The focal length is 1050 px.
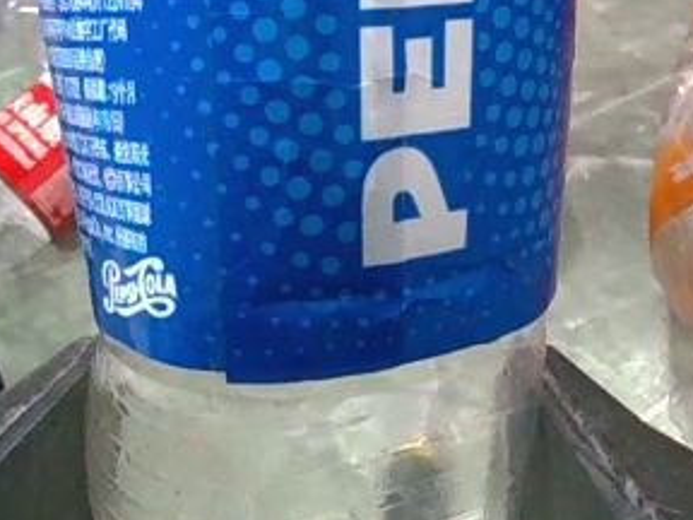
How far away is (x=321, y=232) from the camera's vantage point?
100mm

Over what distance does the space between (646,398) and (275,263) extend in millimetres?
296

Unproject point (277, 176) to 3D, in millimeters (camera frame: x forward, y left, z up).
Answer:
(97, 6, 8)

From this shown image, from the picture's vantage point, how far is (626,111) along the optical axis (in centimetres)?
46.3

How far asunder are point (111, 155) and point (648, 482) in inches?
2.33

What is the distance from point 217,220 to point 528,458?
0.051 m

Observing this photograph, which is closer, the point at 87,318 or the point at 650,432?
the point at 650,432

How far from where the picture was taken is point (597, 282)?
0.408 meters

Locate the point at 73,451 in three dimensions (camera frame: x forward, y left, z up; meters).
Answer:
(0.120, 0.031, -0.022)

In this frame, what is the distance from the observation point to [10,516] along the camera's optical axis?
98mm

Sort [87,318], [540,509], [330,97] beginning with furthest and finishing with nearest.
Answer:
[87,318] > [540,509] > [330,97]

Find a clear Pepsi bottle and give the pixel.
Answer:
[309,25]

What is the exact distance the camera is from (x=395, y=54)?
3.76 inches

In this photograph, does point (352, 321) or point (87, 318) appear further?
point (87, 318)

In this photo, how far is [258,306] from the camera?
0.102 metres

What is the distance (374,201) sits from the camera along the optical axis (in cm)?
10.0

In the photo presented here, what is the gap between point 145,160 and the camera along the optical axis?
3.96 inches

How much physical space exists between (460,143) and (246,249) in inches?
0.91
